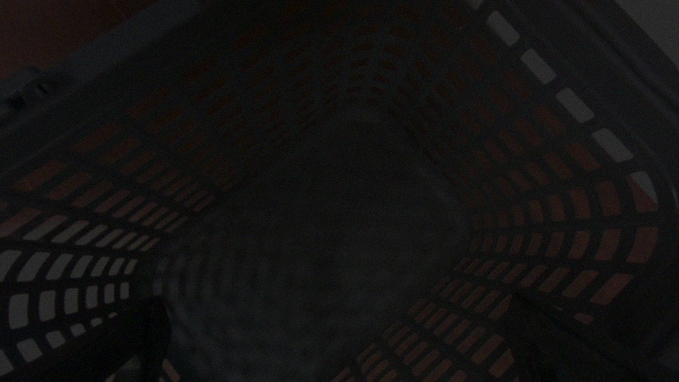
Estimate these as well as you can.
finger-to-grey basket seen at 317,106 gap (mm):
311
